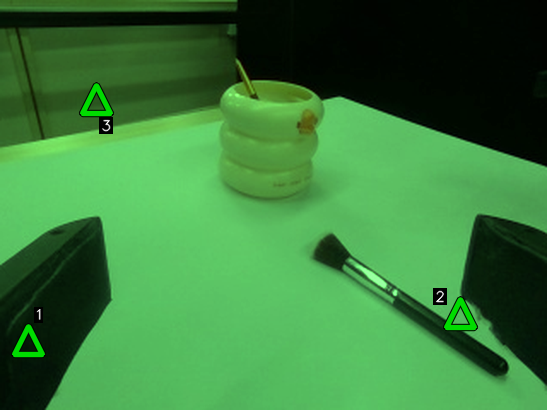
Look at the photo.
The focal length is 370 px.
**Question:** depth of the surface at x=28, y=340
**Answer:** 0.058 m.

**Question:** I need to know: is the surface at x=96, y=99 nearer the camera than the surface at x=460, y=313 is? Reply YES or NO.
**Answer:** NO.

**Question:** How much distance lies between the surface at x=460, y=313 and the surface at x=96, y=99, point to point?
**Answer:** 1.574 m.

